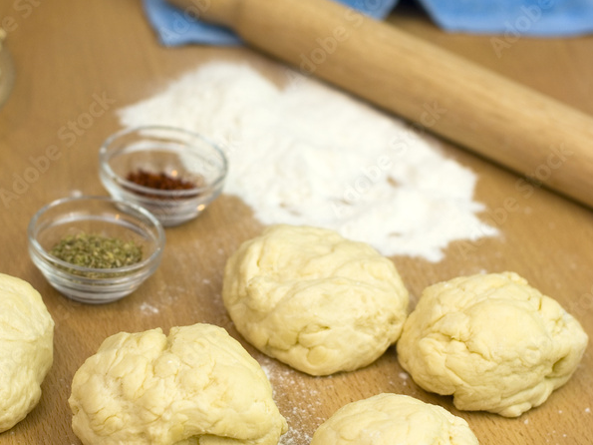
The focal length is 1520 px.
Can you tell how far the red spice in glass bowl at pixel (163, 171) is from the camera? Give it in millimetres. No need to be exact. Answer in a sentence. Looking through the camera, the red spice in glass bowl at pixel (163, 171) is about 808 millimeters away.
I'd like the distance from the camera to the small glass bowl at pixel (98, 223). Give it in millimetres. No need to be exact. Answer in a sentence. The image puts the small glass bowl at pixel (98, 223) at a depth of 759 millimeters.
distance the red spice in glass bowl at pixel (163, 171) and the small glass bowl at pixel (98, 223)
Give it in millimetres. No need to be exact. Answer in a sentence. Between the red spice in glass bowl at pixel (163, 171) and the small glass bowl at pixel (98, 223), the distance is 63 millimeters.
